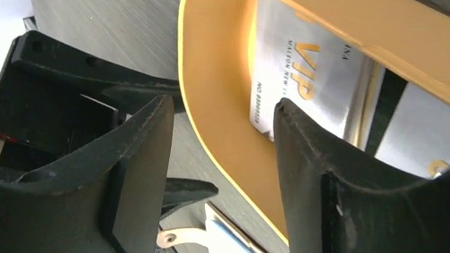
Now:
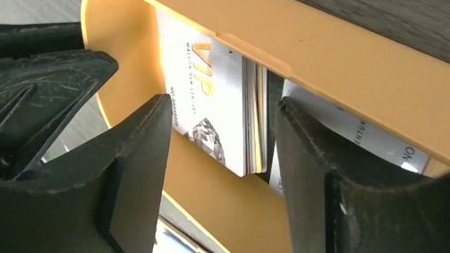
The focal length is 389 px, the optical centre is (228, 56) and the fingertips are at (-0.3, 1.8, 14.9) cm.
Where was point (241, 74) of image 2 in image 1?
[355, 83]
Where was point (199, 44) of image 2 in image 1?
[306, 44]
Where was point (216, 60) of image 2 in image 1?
[324, 63]
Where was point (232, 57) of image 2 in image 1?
[346, 63]
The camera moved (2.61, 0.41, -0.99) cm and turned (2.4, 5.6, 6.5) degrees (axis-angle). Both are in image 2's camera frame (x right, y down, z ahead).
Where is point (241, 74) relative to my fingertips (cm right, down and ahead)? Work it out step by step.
Same point in image 1: (355, 83)
Lens distortion: small
With the camera's turn undone = (355, 83) rotated by (-2.4, -5.6, -6.5) degrees = (318, 86)
Disparity in x = 318 - 241 = 77 px
Pixels from centre = 318 - 228 = 90 px
Depth = (focal length * move right - pixels from centre * move ahead) / disparity = (389 * 2.61 - 90 * (-0.99)) / 77 = (1015.29 - (-89.1)) / 77 = 1104.39 / 77 = 14.3 cm
Right of the camera = (x - centre x) * depth / focal length = (241 - 228) * 14.3 / 389 = 0.5 cm
Down from the camera = (y - centre y) * depth / focal length = (74 - 56) * 14.3 / 389 = 0.7 cm
From the fingertips = (right, down, depth) - fingertips = (0.5, 0.7, 14.3) - (-0.3, 1.8, 14.9) = (0.8, -1.1, -0.6) cm
Between the fingers? maybe
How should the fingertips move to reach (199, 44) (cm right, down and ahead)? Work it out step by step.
Same point in image 1: (306, 44)
Lens distortion: small
With the camera's turn undone = (306, 44) rotated by (-2.4, -5.6, -6.5) degrees = (266, 54)
Disparity in x = 266 - 199 = 67 px
Pixels from centre = 266 - 228 = 38 px
Depth = (focal length * move right - pixels from centre * move ahead) / disparity = (389 * 2.61 - 38 * (-0.99)) / 67 = (1015.29 - (-37.62)) / 67 = 1052.91 / 67 = 15.7 cm
Right of the camera = (x - centre x) * depth / focal length = (199 - 228) * 15.7 / 389 = -1.2 cm
Down from the camera = (y - centre y) * depth / focal length = (44 - 56) * 15.7 / 389 = -0.5 cm
From the fingertips = (right, down, depth) - fingertips = (-1.2, -0.5, 15.7) - (-0.3, 1.8, 14.9) = (-0.9, -2.3, 0.8) cm
Between the fingers? no
